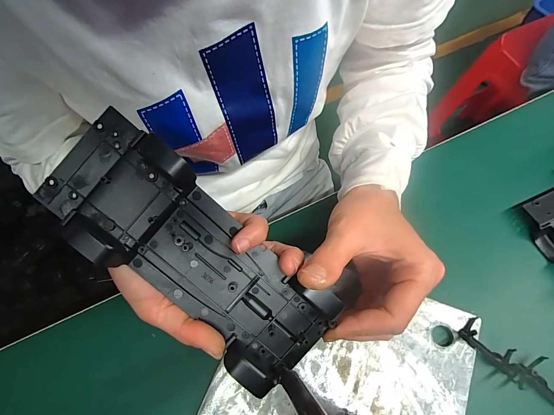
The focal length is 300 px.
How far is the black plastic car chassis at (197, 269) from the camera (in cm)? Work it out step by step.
Endpoints: (74, 147), (316, 343)
Real size ≈ 19.0 cm
Size in the image = √((316 − 74)² + (343 − 147)²) = 311 px
Depth = focal length × real size ÷ size in the image = 300 × 19.0 ÷ 311 = 18.3 cm
